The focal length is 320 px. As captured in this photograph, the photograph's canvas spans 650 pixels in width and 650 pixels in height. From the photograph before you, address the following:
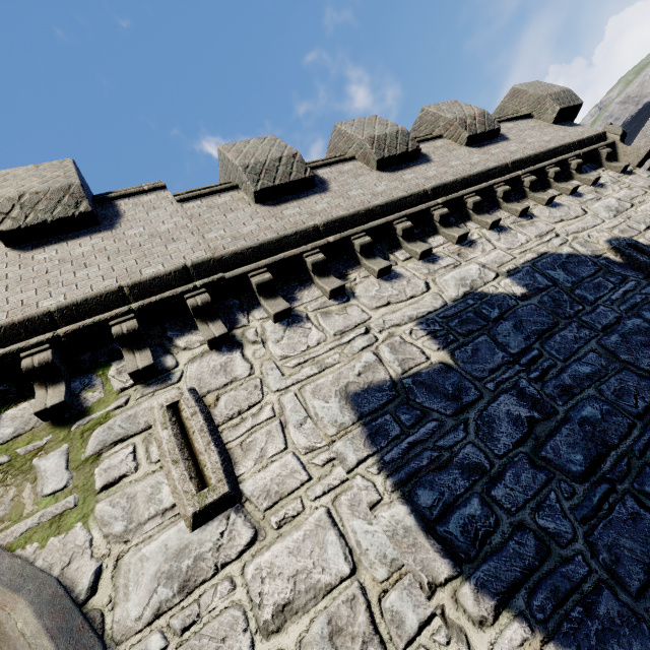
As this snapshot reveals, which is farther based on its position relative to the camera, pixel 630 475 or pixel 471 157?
pixel 471 157

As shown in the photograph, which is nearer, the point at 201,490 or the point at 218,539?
the point at 218,539

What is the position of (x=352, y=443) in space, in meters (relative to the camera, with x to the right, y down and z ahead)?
(0.32, 1.37, 3.76)

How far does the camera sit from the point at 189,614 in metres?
2.73

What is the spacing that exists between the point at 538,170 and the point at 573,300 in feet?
14.4

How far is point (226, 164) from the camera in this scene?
6.82 metres

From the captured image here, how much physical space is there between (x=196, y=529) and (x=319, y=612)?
133 cm

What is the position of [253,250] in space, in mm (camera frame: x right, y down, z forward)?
(-1177, -1227, 5344)

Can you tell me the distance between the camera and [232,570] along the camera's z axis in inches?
116

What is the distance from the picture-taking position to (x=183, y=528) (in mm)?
3139

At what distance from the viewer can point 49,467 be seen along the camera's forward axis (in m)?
3.48

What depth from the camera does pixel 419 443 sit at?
3.78m

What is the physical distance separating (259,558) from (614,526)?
3532 millimetres

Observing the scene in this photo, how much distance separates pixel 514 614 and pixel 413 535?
96 centimetres

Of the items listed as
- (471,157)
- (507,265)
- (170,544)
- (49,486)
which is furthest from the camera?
(471,157)

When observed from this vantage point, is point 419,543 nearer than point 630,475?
Yes

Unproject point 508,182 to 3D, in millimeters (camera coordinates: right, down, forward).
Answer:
(4292, -3341, 7609)

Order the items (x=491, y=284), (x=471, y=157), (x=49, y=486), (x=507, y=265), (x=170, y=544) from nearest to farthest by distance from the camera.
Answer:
1. (x=170, y=544)
2. (x=49, y=486)
3. (x=491, y=284)
4. (x=507, y=265)
5. (x=471, y=157)

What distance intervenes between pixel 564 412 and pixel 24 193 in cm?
866

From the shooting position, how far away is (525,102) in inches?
413

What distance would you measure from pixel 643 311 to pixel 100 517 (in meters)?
8.01

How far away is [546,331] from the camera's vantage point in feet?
16.4

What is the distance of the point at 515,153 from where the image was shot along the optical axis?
27.4 ft
